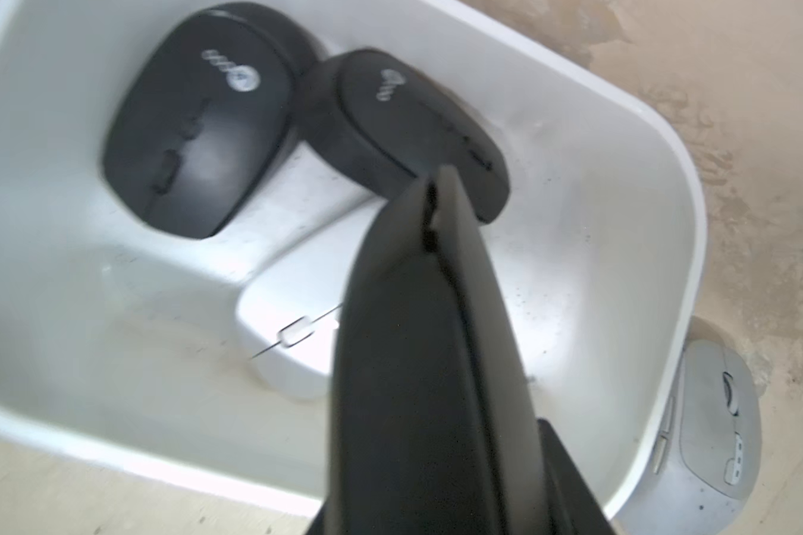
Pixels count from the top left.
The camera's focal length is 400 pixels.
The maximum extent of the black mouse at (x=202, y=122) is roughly 9.8cm.
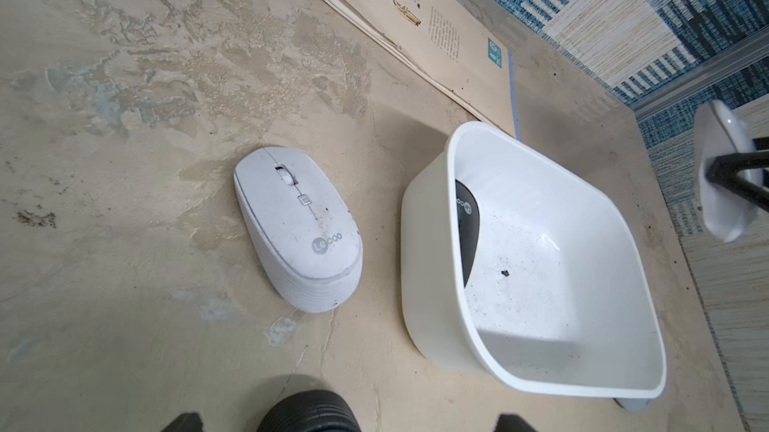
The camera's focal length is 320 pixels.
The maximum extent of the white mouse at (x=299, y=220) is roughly 9.7cm.
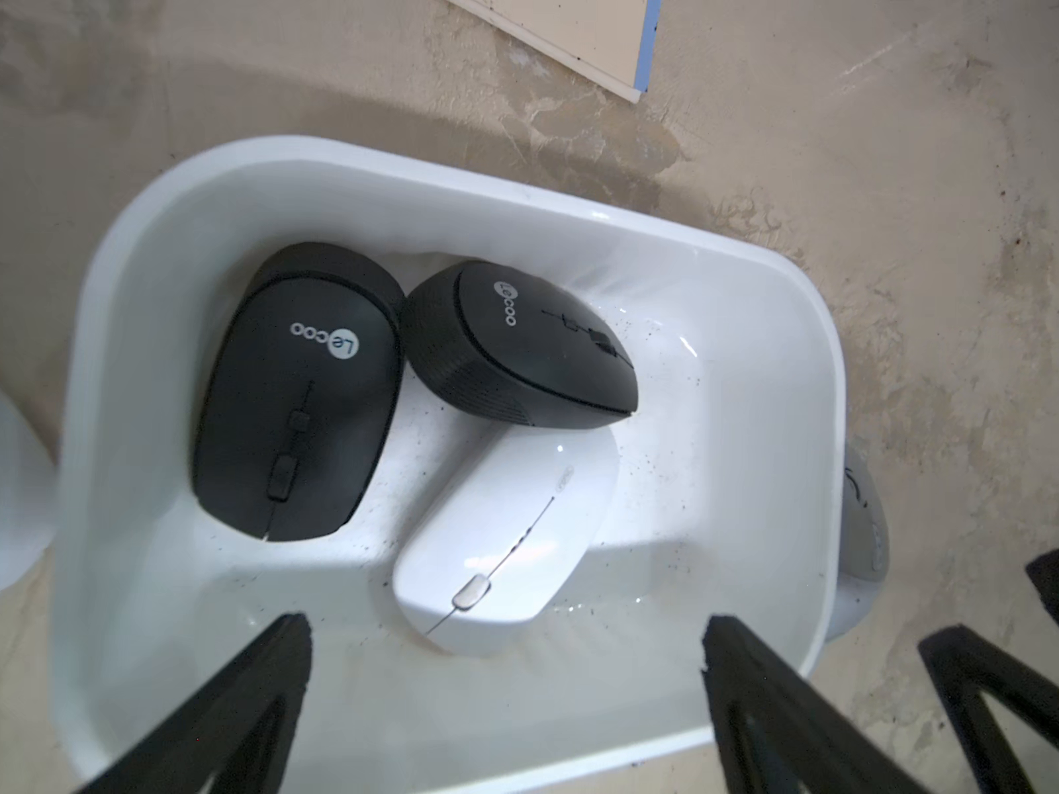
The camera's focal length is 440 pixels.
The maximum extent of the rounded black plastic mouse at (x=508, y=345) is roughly 9.1cm.
